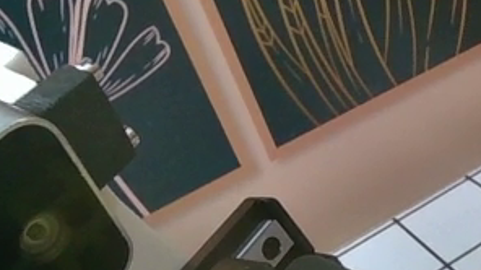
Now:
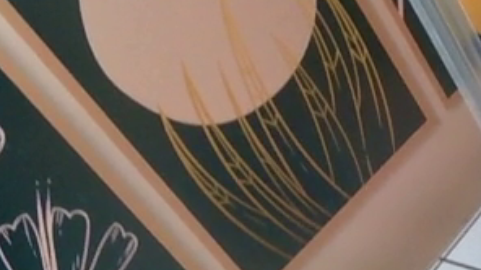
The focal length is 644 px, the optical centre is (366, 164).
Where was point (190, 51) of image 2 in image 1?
out of view
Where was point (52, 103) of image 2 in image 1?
out of view
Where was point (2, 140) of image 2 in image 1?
out of view
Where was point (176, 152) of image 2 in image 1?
out of view
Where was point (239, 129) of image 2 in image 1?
out of view
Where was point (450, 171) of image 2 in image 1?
out of view
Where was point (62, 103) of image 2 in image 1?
out of view
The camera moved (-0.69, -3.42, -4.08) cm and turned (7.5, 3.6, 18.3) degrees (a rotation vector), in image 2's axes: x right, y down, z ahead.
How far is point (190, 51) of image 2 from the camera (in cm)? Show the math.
Match in image 1: out of view, so can't triangulate
Depth ≈ 65.6 cm
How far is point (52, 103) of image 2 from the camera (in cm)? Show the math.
Match in image 1: out of view, so can't triangulate
Depth ≈ 58.4 cm
